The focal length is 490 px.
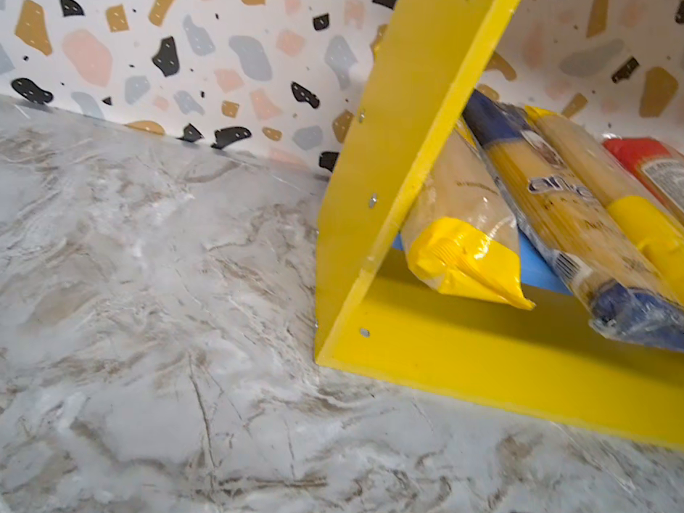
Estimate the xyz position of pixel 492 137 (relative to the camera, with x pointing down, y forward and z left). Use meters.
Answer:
(-0.091, 0.438, -0.119)

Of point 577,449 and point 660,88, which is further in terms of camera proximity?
point 660,88

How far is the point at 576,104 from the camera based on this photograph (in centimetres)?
66.1

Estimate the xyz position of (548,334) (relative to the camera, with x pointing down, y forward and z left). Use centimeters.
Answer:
(7.6, 54.1, -20.5)

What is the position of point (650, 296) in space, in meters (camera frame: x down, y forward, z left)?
(0.022, 0.314, -0.173)

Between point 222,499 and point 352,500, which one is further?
point 352,500

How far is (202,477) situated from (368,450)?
129mm

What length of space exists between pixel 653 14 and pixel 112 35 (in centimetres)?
59.7

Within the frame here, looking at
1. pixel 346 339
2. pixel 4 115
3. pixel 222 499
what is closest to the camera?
pixel 222 499

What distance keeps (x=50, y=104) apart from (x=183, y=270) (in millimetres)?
313

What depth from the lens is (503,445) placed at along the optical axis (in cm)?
43.0

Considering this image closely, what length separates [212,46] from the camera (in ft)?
1.82

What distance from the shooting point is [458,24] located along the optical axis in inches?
11.22

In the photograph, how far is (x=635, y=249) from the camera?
1.174ft

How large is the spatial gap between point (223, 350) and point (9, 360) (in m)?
0.16

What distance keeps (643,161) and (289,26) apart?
1.226 feet

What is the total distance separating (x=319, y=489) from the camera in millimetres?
341

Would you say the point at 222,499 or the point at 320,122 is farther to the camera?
the point at 320,122

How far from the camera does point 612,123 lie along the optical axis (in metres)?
0.68

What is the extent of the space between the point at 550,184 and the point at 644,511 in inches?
10.45

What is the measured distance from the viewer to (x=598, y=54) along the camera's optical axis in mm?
625

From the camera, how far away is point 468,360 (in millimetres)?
471

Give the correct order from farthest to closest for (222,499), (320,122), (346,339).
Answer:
(320,122)
(346,339)
(222,499)
